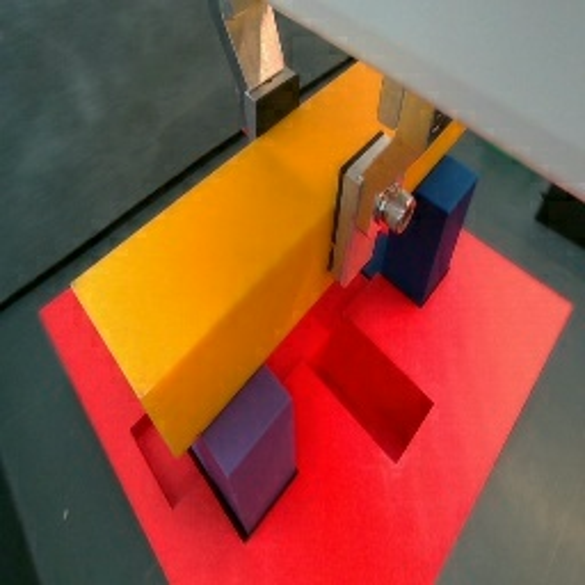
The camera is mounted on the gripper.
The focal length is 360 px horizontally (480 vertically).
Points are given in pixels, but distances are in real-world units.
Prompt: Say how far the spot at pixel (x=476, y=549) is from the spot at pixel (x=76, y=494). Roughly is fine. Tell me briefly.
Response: I get 237mm.

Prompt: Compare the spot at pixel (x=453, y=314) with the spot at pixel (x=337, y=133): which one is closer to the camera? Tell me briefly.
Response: It looks like the spot at pixel (x=337, y=133) is nearer.

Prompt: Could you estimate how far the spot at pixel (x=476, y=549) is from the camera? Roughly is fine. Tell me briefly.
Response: 196mm from the camera.

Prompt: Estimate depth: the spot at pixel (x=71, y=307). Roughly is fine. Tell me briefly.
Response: It's about 222mm away.

